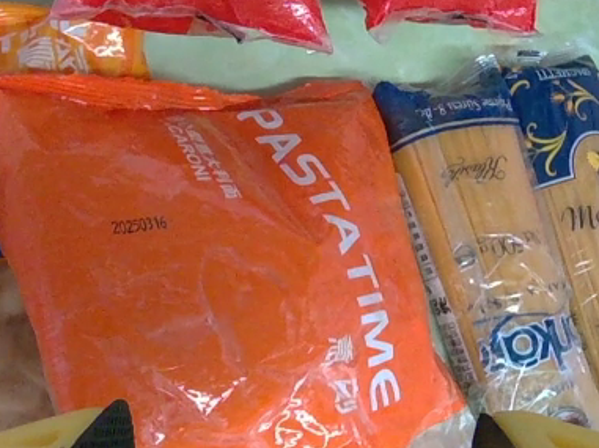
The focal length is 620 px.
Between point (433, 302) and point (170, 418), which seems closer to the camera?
point (170, 418)

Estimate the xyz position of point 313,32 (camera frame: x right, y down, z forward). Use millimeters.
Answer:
(5, -64, 206)

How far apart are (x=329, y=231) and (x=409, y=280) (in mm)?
48

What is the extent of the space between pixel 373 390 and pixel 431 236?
0.097 m

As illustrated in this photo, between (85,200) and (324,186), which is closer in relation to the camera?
(85,200)

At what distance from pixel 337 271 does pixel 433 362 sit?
60 millimetres

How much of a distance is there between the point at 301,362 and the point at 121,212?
69mm

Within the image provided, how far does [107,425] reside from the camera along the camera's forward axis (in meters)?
0.085

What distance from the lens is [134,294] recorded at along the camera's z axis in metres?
0.167

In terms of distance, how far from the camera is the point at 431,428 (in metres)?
0.235

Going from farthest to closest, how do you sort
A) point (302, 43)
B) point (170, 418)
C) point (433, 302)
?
point (433, 302)
point (302, 43)
point (170, 418)

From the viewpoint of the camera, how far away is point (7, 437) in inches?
3.09

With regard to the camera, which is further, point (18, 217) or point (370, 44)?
point (370, 44)

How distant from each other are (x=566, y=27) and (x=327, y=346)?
286 mm

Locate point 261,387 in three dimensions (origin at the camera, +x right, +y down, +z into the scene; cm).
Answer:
(-1.1, 4.7, 17.9)

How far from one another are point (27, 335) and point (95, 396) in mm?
62

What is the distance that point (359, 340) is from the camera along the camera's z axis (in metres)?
0.203

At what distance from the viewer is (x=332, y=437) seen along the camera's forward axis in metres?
0.191

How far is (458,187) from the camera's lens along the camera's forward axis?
11.01 inches

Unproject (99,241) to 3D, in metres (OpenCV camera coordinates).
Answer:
(-0.055, 0.005, 0.169)

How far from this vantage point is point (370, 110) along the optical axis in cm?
28.0

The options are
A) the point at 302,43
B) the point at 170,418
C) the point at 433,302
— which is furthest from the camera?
the point at 433,302

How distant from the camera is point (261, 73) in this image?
0.965ft
